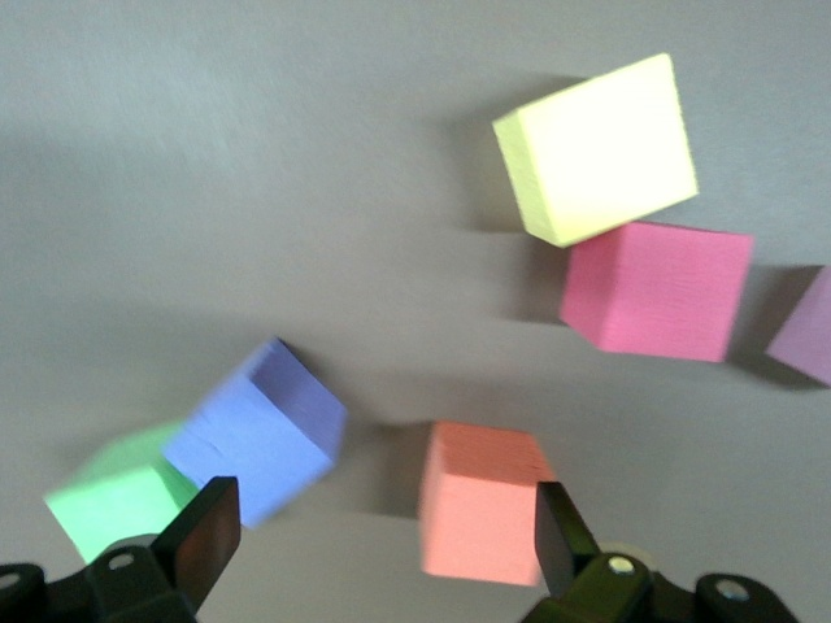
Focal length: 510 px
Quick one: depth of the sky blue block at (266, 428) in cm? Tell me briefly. Maybe 23.8 centimeters.
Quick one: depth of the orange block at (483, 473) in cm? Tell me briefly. Maybe 25.8 centimeters.
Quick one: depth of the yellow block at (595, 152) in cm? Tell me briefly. Maybe 21.0 centimeters.
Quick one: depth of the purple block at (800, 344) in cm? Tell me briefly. Maybe 28.1 centimeters.
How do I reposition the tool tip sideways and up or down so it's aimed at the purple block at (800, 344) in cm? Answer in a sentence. The offset is 22.5 centimeters right and 3.6 centimeters up.
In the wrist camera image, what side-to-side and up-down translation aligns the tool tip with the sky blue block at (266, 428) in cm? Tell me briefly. Roughly 6.2 centimeters left and 0.3 centimeters up.
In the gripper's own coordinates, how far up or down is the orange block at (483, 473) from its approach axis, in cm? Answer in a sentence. The TCP, moving up or down in the tool frame to center on the orange block at (483, 473), needs to go 2.6 centimeters down.
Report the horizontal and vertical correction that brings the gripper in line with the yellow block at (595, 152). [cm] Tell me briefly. 8.4 centimeters right and 12.7 centimeters up, then it's aligned.
